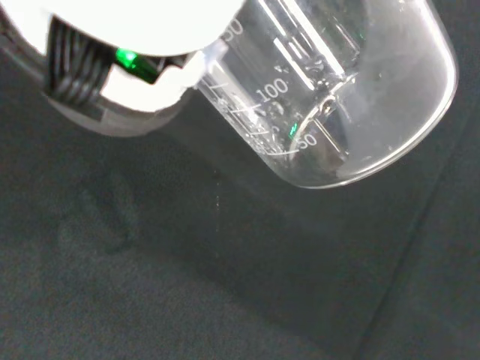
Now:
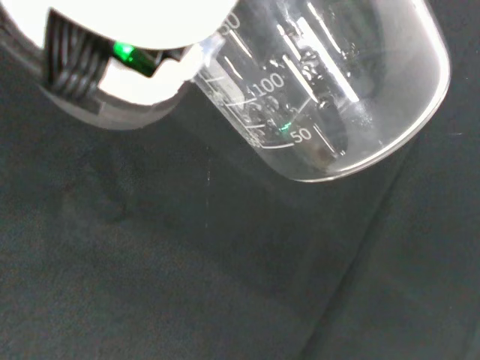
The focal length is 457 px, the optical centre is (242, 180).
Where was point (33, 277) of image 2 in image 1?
[29, 313]
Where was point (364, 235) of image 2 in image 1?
[397, 264]
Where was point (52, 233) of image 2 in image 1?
[49, 265]
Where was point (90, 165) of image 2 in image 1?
[88, 192]
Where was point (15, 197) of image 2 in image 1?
[8, 227]
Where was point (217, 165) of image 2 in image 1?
[227, 189]
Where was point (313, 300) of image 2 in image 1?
[342, 337]
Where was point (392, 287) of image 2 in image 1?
[434, 322]
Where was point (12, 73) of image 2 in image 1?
[4, 98]
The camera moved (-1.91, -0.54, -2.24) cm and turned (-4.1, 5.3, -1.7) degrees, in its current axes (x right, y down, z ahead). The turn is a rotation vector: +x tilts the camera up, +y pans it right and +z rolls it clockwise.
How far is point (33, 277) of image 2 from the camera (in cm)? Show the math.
Same point in image 1: (29, 313)
Lens distortion: small
With the camera's turn undone = (29, 313) rotated by (4.1, -5.3, 1.7) degrees = (-24, 277)
Disparity in x = -24 - 33 = -57 px
Pixels from centre = -24 - 242 = -266 px
Depth = (focal length * move right - pixels from centre * move ahead) / disparity = (457 * (-1.91) - (-266) * (-2.24)) / (-57) = (-872.87 - 595.84) / (-57) = -1468.71 / (-57) = 25.8 cm
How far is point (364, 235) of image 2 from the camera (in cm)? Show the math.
Same point in image 1: (397, 264)
Lens distortion: small
With the camera's turn undone = (397, 264) rotated by (4.1, -5.3, 1.7) degrees = (348, 233)
Disparity in x = 348 - 364 = -16 px
Pixels from centre = 348 - 242 = 106 px
Depth = (focal length * move right - pixels from centre * move ahead) / disparity = (457 * (-1.91) - 106 * (-2.24)) / (-16) = (-872.87 - (-237.44)) / (-16) = -635.43 / (-16) = 39.7 cm
